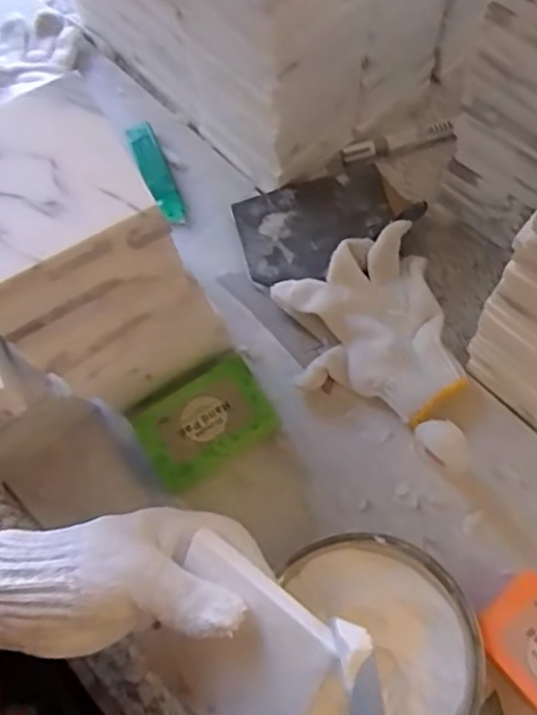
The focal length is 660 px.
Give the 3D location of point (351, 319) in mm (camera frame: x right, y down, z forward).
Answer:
(69, -31, 522)

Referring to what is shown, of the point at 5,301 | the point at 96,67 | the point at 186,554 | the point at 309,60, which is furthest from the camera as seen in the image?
the point at 96,67

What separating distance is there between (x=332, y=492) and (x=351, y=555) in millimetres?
60

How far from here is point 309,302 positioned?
52.0 cm

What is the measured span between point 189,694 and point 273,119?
1.279ft

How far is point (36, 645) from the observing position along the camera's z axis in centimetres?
37.1

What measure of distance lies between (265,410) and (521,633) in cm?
23.1

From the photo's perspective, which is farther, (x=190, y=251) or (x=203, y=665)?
(x=190, y=251)

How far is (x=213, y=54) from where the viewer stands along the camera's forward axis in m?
0.518

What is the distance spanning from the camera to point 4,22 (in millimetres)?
680

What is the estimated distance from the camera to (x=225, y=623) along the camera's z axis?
13.89 inches

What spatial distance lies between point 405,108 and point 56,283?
1.379 feet

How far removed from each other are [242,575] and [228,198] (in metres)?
0.348

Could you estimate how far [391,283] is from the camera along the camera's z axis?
1.724ft

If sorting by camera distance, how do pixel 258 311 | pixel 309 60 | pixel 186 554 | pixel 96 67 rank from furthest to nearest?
pixel 96 67 > pixel 258 311 > pixel 309 60 > pixel 186 554

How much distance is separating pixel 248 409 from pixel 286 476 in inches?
2.30

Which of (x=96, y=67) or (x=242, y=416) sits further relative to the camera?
(x=96, y=67)

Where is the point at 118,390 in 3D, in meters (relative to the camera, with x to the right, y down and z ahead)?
(-0.101, 0.021, 0.485)

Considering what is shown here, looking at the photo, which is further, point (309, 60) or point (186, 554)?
point (309, 60)

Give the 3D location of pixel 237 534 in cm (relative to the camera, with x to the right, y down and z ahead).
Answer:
(-1.5, 10.1, 39.5)

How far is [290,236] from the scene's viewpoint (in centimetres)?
57.3

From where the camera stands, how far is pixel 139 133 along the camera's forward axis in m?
0.619

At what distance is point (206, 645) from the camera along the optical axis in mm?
382
